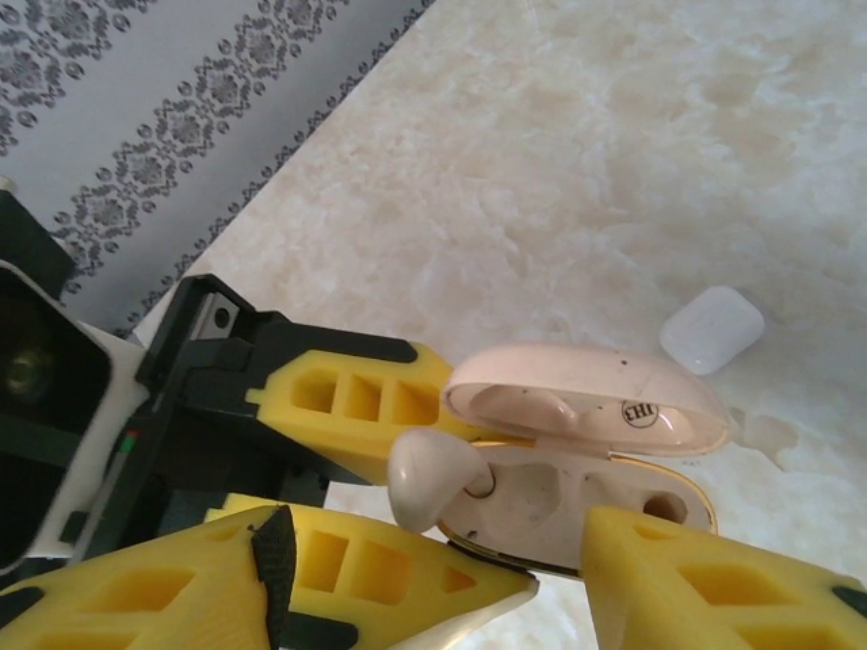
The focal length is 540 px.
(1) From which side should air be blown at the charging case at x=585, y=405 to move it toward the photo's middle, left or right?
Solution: Right.
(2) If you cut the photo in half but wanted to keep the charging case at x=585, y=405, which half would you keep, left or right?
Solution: Right.
